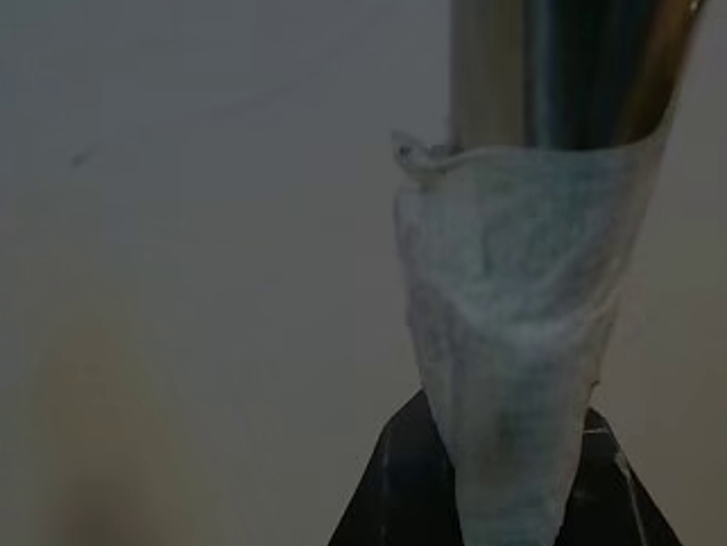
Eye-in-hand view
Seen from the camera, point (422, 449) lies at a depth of 8 centimeters.
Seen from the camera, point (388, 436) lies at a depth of 8 centimeters.
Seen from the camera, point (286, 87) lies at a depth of 22 centimeters.
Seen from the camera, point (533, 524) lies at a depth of 7 centimeters.
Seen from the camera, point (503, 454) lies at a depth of 7 centimeters.
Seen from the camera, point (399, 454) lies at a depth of 8 centimeters.
